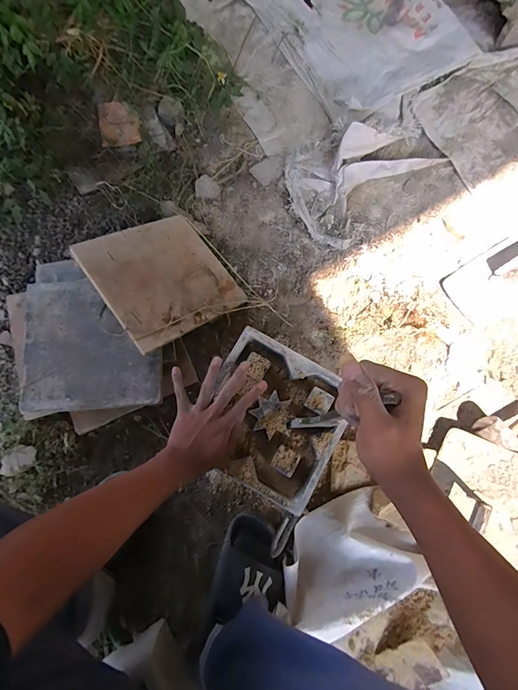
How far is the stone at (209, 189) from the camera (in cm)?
77.7
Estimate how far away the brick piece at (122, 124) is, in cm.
75.9
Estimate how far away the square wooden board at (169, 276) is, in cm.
67.0
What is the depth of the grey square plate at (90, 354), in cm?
64.2
